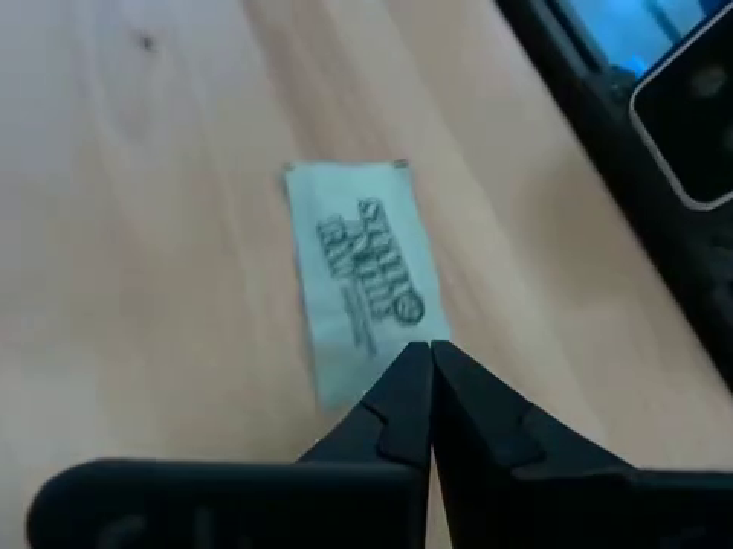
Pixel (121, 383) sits 11 centimeters from the camera.
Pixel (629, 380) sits 15 centimeters from the camera.
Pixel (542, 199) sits 17 centimeters from the camera.
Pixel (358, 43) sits 17 centimeters from the camera.
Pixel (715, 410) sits 15 centimeters from the camera.
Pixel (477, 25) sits 20 centimeters from the camera.
